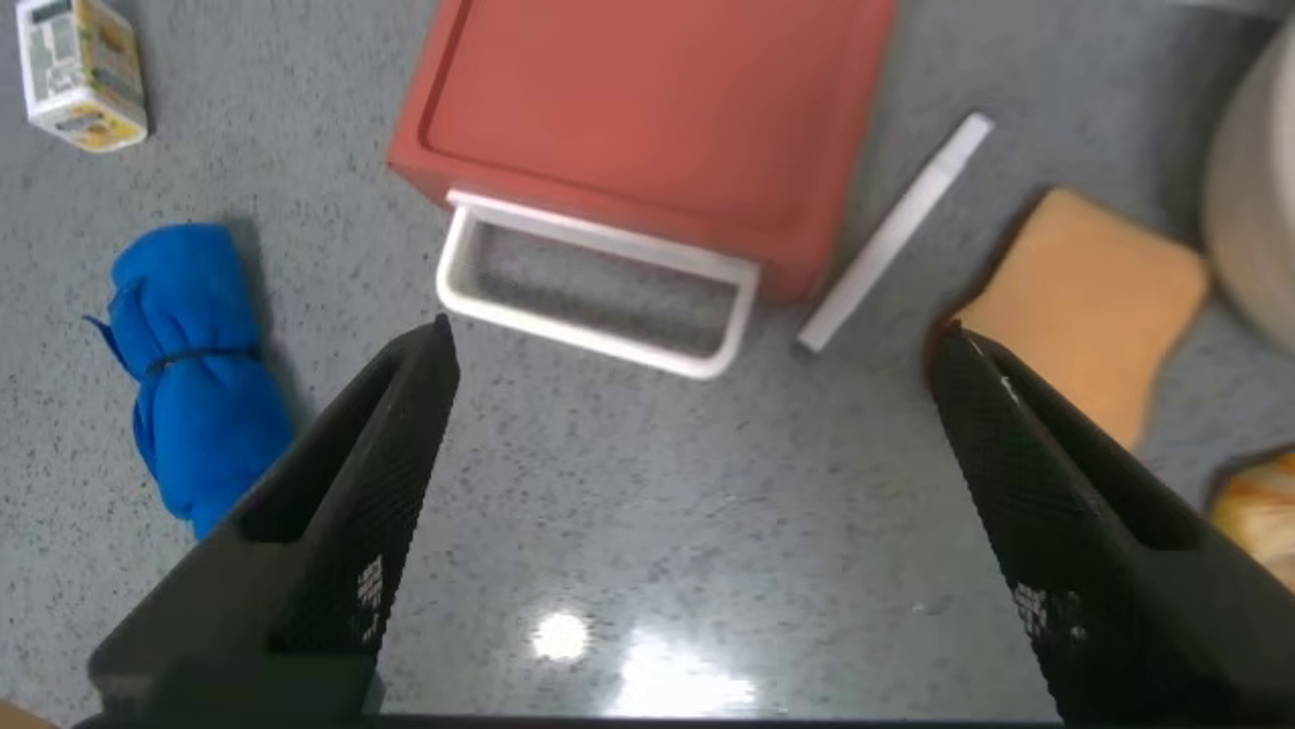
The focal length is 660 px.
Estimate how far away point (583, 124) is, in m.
0.28
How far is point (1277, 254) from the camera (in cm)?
23.3
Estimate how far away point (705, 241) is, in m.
0.27
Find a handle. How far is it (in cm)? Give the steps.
Pixel: (478, 211)
Edge pixels: (444, 248), (746, 326)
Apparent size = √((746 - 444)² + (326 - 248)²) = 312 px
Real size ≈ 14.9 cm
Depth = focal length · real size / apparent size = 660 · 14.9 / 312 = 31.5 cm
